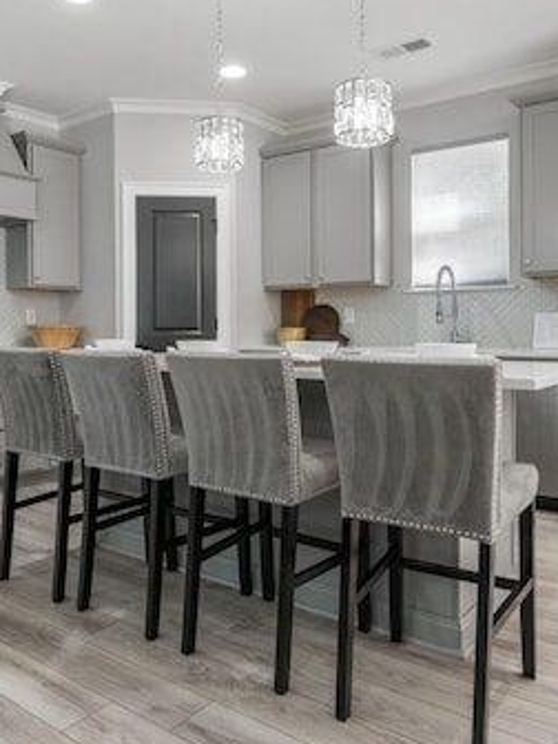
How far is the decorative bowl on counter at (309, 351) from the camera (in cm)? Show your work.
Edge pixels: (283, 349), (340, 349)
Real span ≈ 21.9 cm
Apparent span = 340 − 283 = 57 px
Focal length ≈ 670 px
Depth = focal length × real span ÷ apparent span = 670 × 21.9 ÷ 57 = 257.4 cm
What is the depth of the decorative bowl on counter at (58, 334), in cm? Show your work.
Edge pixels: (29, 335), (81, 335)
Real span ≈ 37.8 cm
Apparent span = 81 − 29 = 52 px
Depth = focal length × real span ÷ apparent span = 670 × 37.8 ÷ 52 = 487.0 cm
